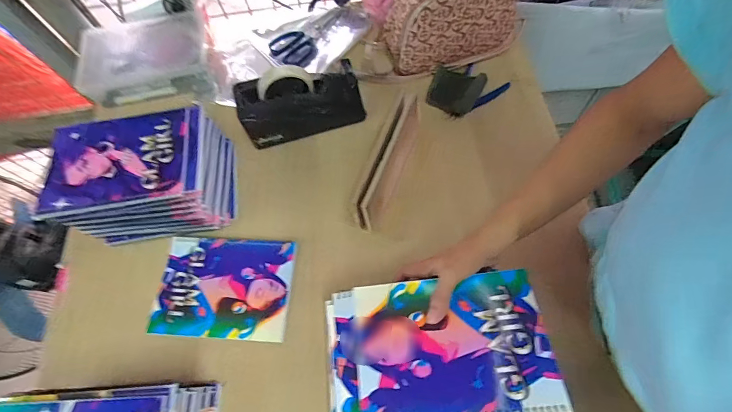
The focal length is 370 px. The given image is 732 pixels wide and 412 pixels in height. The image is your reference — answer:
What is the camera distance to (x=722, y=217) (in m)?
0.204

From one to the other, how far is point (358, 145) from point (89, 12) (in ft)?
2.211

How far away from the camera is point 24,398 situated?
40.2cm

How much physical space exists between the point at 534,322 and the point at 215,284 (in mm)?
439

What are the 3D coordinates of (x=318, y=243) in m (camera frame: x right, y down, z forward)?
(-0.073, 0.058, 0.569)

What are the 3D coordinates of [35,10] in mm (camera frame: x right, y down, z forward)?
(-631, -373, 715)

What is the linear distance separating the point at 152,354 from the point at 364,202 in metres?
0.371

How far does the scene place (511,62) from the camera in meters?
0.714

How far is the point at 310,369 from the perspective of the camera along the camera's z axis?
507 millimetres

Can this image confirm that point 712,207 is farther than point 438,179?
No

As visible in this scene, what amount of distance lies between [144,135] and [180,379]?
352 mm

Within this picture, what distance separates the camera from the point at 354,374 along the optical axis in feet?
1.292

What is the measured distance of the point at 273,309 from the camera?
536 millimetres

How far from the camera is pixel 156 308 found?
549mm

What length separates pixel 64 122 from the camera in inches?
40.16

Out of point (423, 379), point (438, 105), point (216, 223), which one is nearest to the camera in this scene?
point (423, 379)

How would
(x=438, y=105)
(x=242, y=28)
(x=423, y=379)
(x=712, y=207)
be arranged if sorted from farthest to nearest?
(x=242, y=28) > (x=438, y=105) > (x=423, y=379) > (x=712, y=207)

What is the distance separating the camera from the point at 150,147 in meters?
0.537

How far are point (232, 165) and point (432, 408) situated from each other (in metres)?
0.487

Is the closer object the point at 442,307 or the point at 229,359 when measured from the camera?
the point at 442,307

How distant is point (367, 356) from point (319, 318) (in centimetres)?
16.0

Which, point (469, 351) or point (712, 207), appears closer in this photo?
point (712, 207)

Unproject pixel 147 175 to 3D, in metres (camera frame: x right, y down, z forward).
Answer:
(-0.304, -0.042, 0.516)
